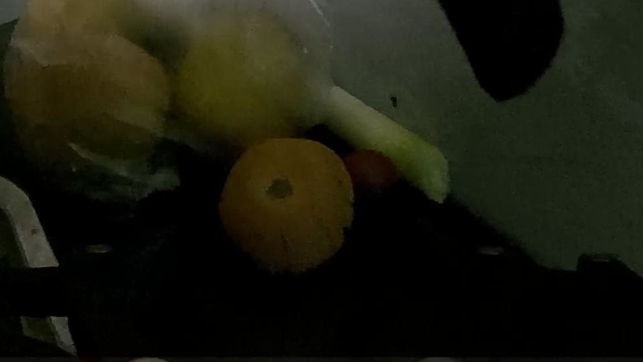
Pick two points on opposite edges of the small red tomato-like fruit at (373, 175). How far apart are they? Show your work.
Real span ~ 1.9 cm
Edge pixels: (364, 149), (380, 194)
Apparent span = sqrt((380 - 364)**2 + (194 - 149)**2) = 48 px
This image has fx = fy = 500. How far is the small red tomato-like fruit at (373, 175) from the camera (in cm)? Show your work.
Depth = focal length * real span / apparent span = 500 * 1.9 / 48 = 19.8 cm
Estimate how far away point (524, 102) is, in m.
0.178
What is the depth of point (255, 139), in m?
0.177
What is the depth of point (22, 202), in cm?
16.2
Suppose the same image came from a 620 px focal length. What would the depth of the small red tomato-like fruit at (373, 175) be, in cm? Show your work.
Depth = focal length * real span / apparent span = 620 * 1.9 / 48 = 24.5 cm
